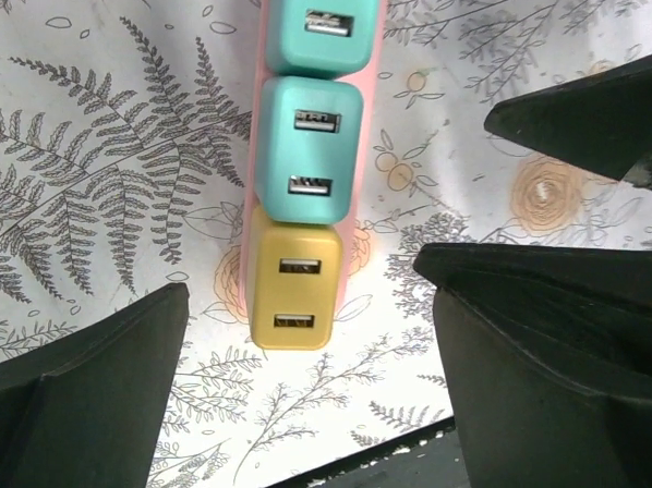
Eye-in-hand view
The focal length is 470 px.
How far away from the viewer does the yellow plug @ (294, 251) sit, in centimetres? Roughly is fine. Leave out the unit.
14
Could you tell me the width of the teal plug @ (311, 108), in centimetres? Roughly is fine. Leave out the unit.
3
Depth of the teal plug @ (311, 108) from the viewer, in centimetres? Roughly is fine. Leave out the unit.
13
How long is the teal plug @ (311, 108), in centimetres? Roughly is fine. Leave out the unit.
4
